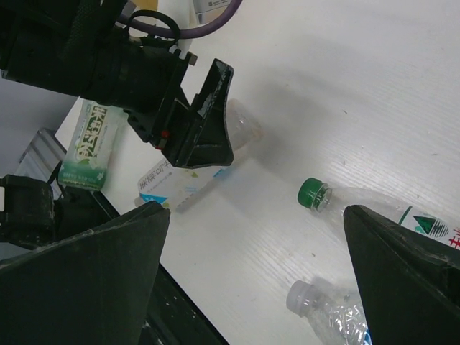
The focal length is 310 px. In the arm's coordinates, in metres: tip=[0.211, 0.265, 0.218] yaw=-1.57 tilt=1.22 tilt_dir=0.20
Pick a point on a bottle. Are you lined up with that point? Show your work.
Bottle: pixel (333, 310)
Spot straight below the gripper: (348, 241)
Offset right in the image ≈ -0.012 m
Offset up in the image ≈ -0.067 m
Image right, in the arm's axes = (cos(yaw), sin(yaw)) = (cos(-1.57), sin(-1.57)) = (0.001, -1.000)
Image up, in the arm's axes = (-sin(yaw), cos(yaw)) = (1.000, 0.001)
Move = offset right · image right + offset up · image up = -0.012 · (0.001, -1.000) + (-0.067) · (1.000, 0.001) = (-0.067, 0.012) m
New position = tip + move = (0.211, 0.265) + (-0.067, 0.012) = (0.144, 0.277) m
Distance to move = √((-0.067)² + 0.012²) = 0.068 m
Lined up (within 0.02 m)? 0.068 ≥ 0.02, so no
